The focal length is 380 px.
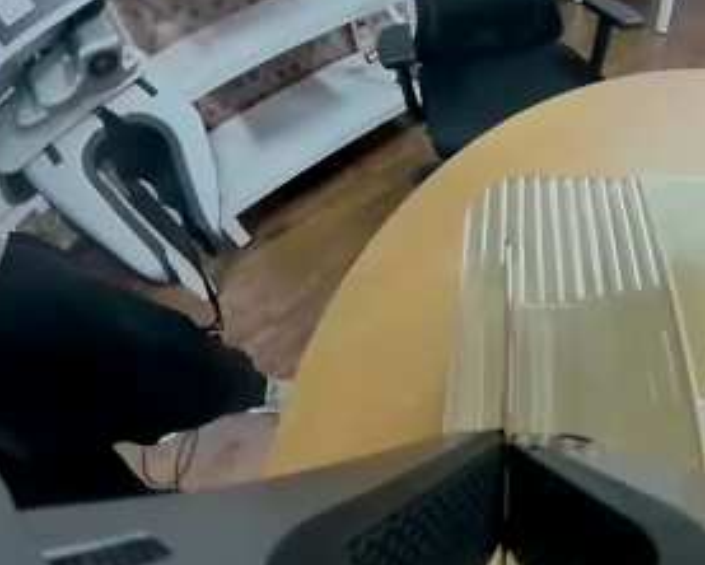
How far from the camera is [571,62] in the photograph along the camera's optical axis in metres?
0.801

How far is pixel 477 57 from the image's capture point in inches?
37.24

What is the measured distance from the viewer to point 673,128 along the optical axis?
26.9cm

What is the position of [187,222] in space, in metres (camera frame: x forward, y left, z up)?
(0.232, 0.097, 0.033)

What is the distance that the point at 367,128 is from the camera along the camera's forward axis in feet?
4.538

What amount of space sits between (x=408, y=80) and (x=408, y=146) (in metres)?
0.590

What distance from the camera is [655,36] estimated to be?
1362 mm

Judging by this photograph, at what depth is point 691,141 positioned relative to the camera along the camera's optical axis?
0.253m

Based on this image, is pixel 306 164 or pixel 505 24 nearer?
pixel 505 24

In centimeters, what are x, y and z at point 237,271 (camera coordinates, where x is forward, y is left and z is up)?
(143.0, 40.5, 3.7)

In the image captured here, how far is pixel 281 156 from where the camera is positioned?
141.0cm

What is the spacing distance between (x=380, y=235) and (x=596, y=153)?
216 millimetres

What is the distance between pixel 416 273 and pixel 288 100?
1583 mm

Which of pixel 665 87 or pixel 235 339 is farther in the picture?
pixel 235 339

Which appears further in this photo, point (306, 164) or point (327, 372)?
point (306, 164)

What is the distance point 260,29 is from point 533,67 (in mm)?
899

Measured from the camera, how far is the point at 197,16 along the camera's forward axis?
139.9 centimetres

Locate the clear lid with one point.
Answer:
(594, 273)
